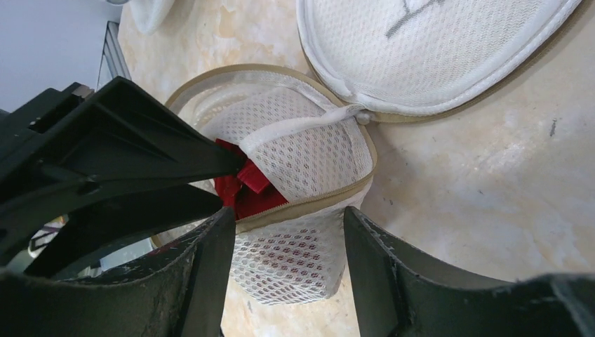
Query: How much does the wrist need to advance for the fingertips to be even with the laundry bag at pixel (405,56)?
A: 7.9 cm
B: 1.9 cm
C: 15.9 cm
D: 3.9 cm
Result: A: 7.9 cm
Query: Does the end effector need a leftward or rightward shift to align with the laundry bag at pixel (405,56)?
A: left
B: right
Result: B: right
